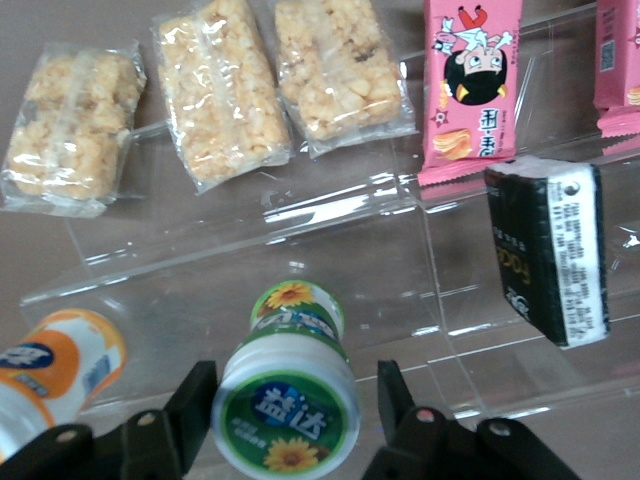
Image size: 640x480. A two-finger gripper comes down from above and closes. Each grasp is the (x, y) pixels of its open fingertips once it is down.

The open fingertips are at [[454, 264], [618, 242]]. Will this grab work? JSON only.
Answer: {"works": true}

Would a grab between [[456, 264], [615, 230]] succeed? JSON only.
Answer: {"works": true}

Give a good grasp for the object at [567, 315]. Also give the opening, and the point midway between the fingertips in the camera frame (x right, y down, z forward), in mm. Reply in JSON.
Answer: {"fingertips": [[454, 240], [615, 227]], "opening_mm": 75, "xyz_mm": [98, -3, 178]}

